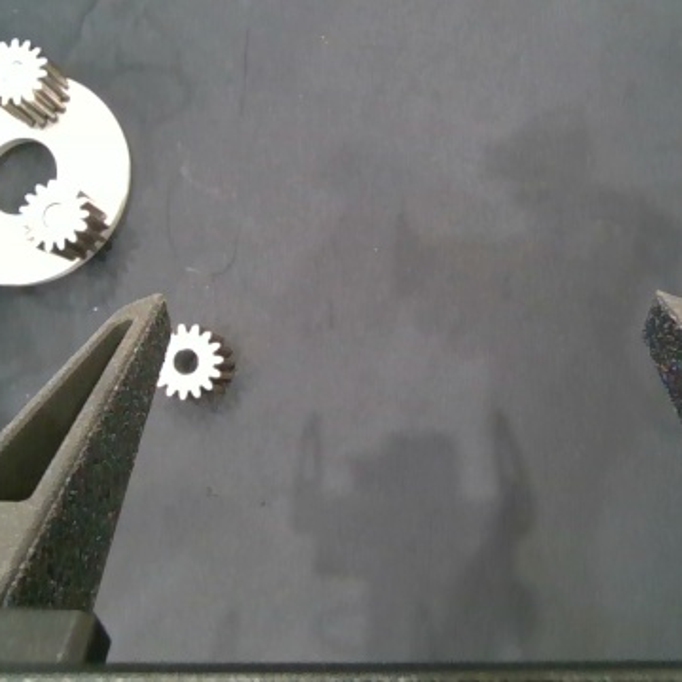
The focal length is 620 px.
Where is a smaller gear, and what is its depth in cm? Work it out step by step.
Position in the image: (197, 368)
Endpoints: (190, 397), (208, 331)
Size in pixels = sqrt((208 - 190)**2 + (397 - 331)**2) = 68 px
Actual size ~ 3.8 cm
Distance from the camera = focal length * actual size / size in pixels = 620 * 3.8 / 68 = 34.6 cm
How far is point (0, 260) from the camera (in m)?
0.378
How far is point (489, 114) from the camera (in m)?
0.370
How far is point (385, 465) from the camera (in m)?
0.351
